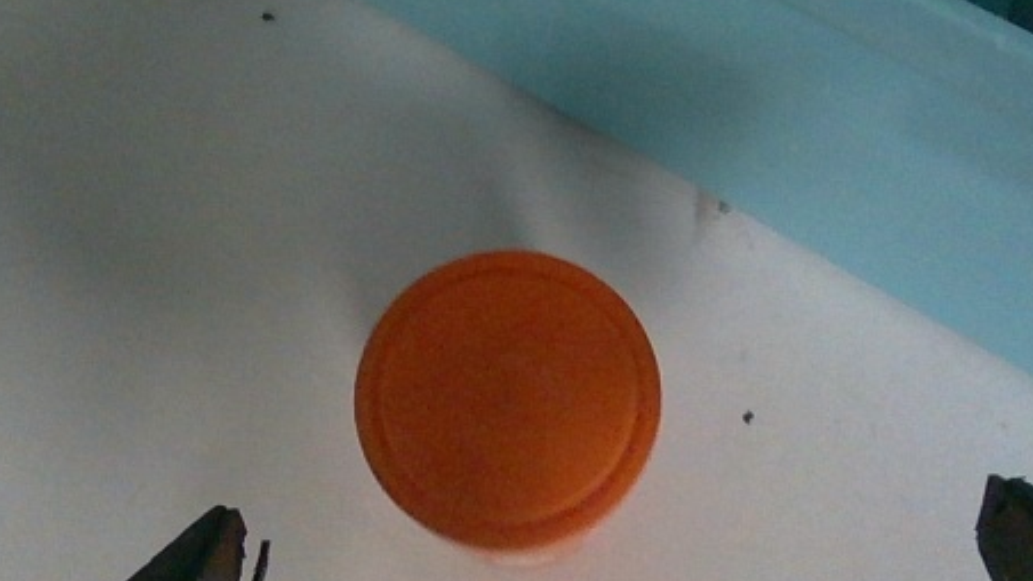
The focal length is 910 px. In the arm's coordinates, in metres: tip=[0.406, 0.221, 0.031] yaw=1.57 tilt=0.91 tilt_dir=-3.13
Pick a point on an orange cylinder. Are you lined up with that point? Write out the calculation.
Orange cylinder: at (508, 396)
Going straight down, the gripper lands at: (557, 556)
Gap right in the image ≈ -0.007 m
Gap up in the image ≈ 0.024 m
Image right, in the arm's axes = (cos(yaw), sin(yaw)) = (cos(1.57), sin(1.57)) = (0.001, 1.000)
Image up, in the arm's axes = (-sin(yaw), cos(yaw)) = (-1.000, 0.001)
Move = gap right × image right + gap up × image up = -0.007 × (0.001, 1.000) + 0.024 × (-1.000, 0.001) = (-0.024, -0.007) m
Goal = tip + move = (0.406, 0.221) + (-0.024, -0.007) = (0.382, 0.214) m
Length of the move = √((-0.024)² + (-0.007)²) = 0.025 m
Lined up (within 0.02 m)? 0.025 ≥ 0.02, so no
